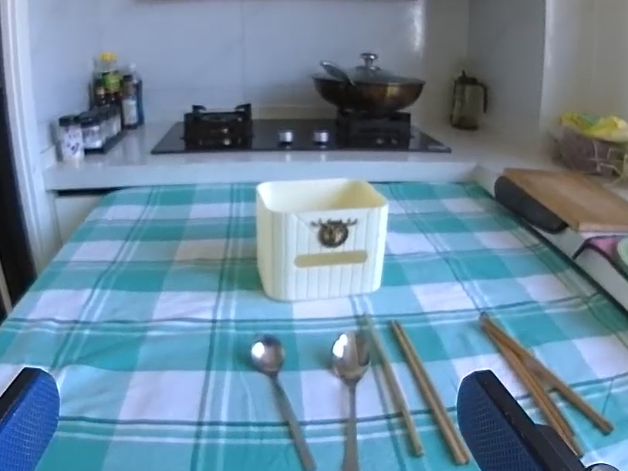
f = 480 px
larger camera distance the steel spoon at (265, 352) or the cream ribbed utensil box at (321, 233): cream ribbed utensil box
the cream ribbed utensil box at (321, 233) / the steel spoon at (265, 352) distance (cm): 17
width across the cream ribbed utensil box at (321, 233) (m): 0.16
